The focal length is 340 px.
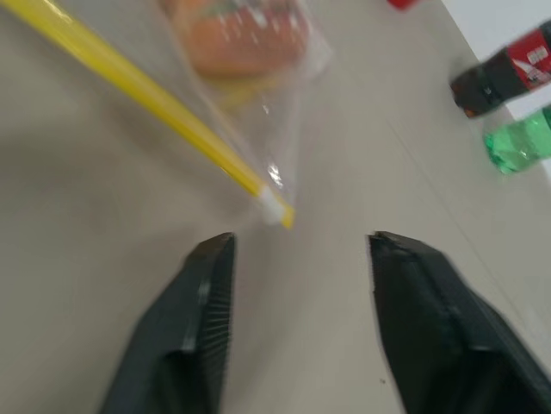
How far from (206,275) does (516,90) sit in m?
0.430

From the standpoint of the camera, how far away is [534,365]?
0.060 m

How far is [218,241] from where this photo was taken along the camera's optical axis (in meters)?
0.089

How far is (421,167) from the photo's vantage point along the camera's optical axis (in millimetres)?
292

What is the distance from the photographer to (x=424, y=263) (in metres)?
0.071

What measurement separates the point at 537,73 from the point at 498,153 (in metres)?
0.097

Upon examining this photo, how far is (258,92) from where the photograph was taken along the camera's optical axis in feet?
0.587

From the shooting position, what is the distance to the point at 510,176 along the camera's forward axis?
0.454m

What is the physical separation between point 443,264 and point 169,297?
0.057 m

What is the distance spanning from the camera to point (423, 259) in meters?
0.072

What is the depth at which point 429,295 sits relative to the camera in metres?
0.065

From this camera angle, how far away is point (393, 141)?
0.275 m

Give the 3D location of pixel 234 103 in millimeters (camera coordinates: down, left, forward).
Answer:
(-50, 17, 165)

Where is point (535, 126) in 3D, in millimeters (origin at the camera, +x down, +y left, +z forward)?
(-90, -298, 377)

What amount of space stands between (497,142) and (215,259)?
1.494 feet

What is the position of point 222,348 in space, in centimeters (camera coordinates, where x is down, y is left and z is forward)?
(3.1, 1.0, 7.3)
